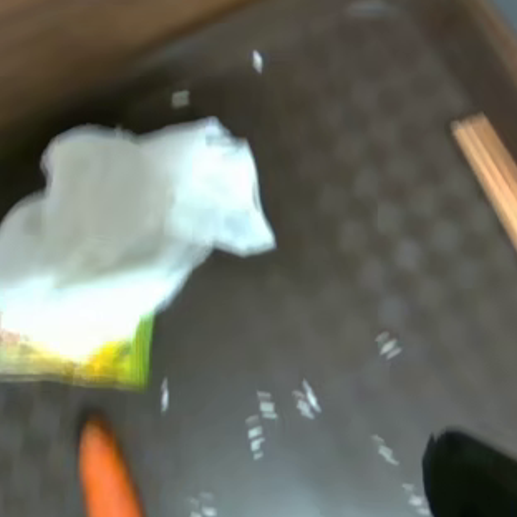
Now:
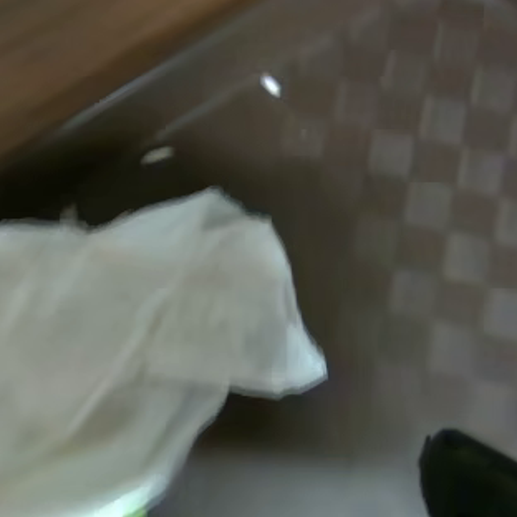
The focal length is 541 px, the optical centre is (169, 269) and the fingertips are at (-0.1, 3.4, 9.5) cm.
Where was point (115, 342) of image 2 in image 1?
[146, 205]
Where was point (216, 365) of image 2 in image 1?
[207, 233]
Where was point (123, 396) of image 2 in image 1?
[149, 240]
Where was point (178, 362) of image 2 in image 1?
[184, 228]
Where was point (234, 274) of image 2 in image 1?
[221, 173]
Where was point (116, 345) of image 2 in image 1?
[147, 208]
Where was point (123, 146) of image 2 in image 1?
[158, 87]
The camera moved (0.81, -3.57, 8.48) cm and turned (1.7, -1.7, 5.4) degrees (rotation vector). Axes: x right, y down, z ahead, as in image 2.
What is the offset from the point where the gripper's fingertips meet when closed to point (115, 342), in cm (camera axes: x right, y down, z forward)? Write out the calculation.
In image 1: (146, 205)
Lens distortion: small
With the camera's turn undone = (146, 205) rotated by (-1.7, 1.7, -5.4) degrees = (157, 223)
Parallax in y = 223 - 342 = -119 px
Pixels from centre = 223 - 269 = -46 px
Depth = (focal length * move down - pixels from centre * move ahead) / parallax = (541 * (-3.57) - (-46) * 8.48) / (-119) = (-1931.37 - (-390.08)) / (-119) = -1541.29 / (-119) = 13.0 cm
Right of the camera = (x - centre x) * depth / focal length = (115 - 169) * 13.0 / 541 = -1.3 cm
Down from the camera = (y - centre y) * depth / focal length = (342 - 269) * 13.0 / 541 = 1.8 cm
Offset = (right, down, depth) - fingertips = (-1.3, 1.8, 13.0) - (-0.1, 3.4, 9.5) = (-1.2, -1.6, 3.5) cm
Between the fingers? no
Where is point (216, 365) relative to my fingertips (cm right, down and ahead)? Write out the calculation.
In image 1: (207, 233)
Lens distortion: small
With the camera's turn undone = (207, 233) rotated by (-1.7, 1.7, -5.4) degrees = (220, 245)
Parallax in y = 245 - 365 = -120 px
Pixels from centre = 245 - 269 = -24 px
Depth = (focal length * move down - pixels from centre * move ahead) / parallax = (541 * (-3.57) - (-24) * 8.48) / (-120) = (-1931.37 - (-203.52)) / (-120) = -1727.85 / (-120) = 14.4 cm
Right of the camera = (x - centre x) * depth / focal length = (216 - 169) * 14.4 / 541 = 1.3 cm
Down from the camera = (y - centre y) * depth / focal length = (365 - 269) * 14.4 / 541 = 2.6 cm
Offset = (right, down, depth) - fingertips = (1.3, 2.6, 14.4) - (-0.1, 3.4, 9.5) = (1.4, -0.8, 4.9) cm
Between the fingers? no
